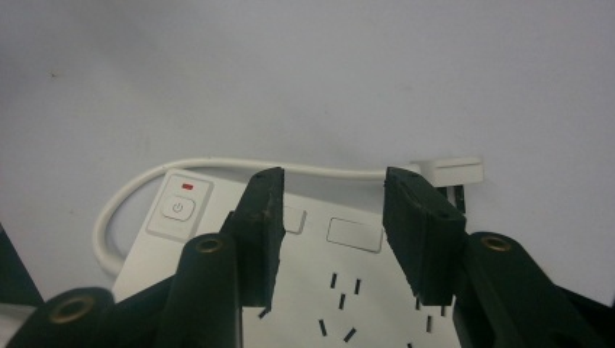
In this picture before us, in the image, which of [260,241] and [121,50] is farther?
[121,50]

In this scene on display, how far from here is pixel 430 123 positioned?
0.233m

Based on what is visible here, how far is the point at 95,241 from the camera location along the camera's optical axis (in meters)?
0.194

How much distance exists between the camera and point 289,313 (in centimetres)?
16.1

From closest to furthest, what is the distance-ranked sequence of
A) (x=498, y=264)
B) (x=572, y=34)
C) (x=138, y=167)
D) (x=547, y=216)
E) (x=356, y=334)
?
(x=498, y=264)
(x=356, y=334)
(x=547, y=216)
(x=138, y=167)
(x=572, y=34)

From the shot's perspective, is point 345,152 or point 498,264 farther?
point 345,152

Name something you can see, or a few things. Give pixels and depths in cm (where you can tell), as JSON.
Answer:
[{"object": "plug", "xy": [453, 173], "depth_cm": 18.1}, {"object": "power button", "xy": [179, 210], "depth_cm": 18.4}, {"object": "white cord", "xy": [221, 163]}]

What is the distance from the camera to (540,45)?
26.1 cm

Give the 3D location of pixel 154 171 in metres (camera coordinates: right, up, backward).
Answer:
(-0.106, 0.001, -0.219)

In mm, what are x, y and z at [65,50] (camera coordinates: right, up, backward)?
(-213, 109, -276)

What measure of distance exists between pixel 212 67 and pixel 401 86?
15.5 cm

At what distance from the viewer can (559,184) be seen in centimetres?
21.0

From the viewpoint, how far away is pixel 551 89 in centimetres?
24.3

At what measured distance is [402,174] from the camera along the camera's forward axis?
0.337 feet

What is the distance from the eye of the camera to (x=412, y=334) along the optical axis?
6.08 inches

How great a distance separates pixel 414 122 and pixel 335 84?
0.068m

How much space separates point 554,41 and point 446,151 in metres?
0.151

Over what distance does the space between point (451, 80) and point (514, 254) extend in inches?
8.50
